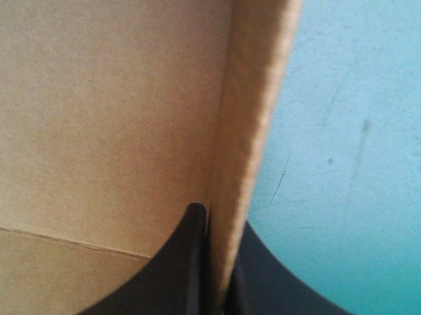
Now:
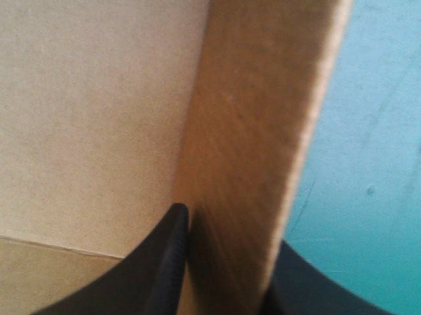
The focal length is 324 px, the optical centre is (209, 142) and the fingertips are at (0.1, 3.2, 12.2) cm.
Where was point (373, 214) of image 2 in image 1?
[333, 179]
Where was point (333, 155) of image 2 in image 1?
[301, 135]
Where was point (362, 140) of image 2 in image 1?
[321, 123]
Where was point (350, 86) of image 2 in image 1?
[310, 86]
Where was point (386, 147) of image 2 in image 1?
[339, 128]
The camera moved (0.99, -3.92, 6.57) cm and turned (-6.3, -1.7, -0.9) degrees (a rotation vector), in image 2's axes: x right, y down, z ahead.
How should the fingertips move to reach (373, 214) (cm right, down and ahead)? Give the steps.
Same point in image 1: (333, 179)
Lens distortion: small
Corrected for the turn = (333, 179) rotated by (6.3, 1.7, 0.9) degrees = (343, 145)
Shift in y = 145 - 214 = -69 px
Pixels from centre = 145 - 142 = 3 px
Depth = (focal length · move down - pixels from centre · move ahead) / shift = (324 · (-3.92) - 3 · 6.57) / (-69) = (-1270.08 - 19.71) / (-69) = -1289.79 / (-69) = 18.7 cm
Right of the camera ≈ 9.3 cm
Down from the camera ≈ 4.2 cm
From the fingertips = (right, down, depth) - fingertips = (9.3, 4.2, 18.7) - (0.1, 3.2, 12.2) = (9.2, 1.0, 6.5) cm
Between the fingers? no
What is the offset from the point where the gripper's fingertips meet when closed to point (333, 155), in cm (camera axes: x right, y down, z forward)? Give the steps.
Same point in image 1: (301, 135)
Lens distortion: small
Corrected for the turn = (301, 135) rotated by (6.3, 1.7, 0.9) degrees = (313, 100)
Shift in y = 100 - 155 = -55 px
Pixels from centre = 100 - 142 = -42 px
Depth = (focal length · move down - pixels from centre · move ahead) / shift = (324 · (-3.92) - (-42) · 6.57) / (-55) = (-1270.08 - (-275.94)) / (-55) = -994.14 / (-55) = 18.1 cm
Right of the camera = (x - centre x) · depth / focal length = (333 - 209) · 18.1 / 324 = 6.9 cm
Down from the camera = (y - centre y) · depth / focal length = (155 - 142) · 18.1 / 324 = 0.7 cm
From the fingertips = (right, down, depth) - fingertips = (6.9, 0.7, 18.1) - (0.1, 3.2, 12.2) = (6.8, -2.5, 5.9) cm
Between the fingers? no
